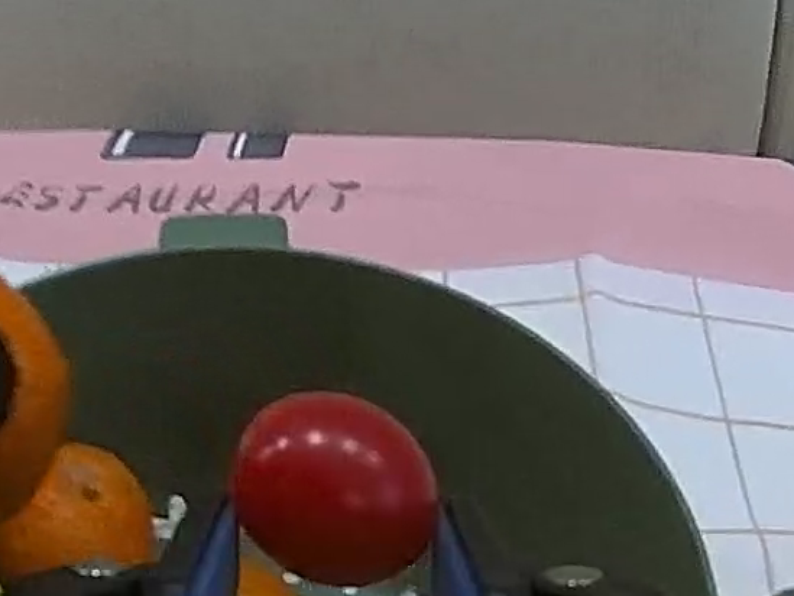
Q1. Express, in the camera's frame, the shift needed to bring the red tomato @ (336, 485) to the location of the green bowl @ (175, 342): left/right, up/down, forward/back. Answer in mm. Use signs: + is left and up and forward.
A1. [42, 9, 141]

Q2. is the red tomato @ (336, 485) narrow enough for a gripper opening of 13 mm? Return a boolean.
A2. False

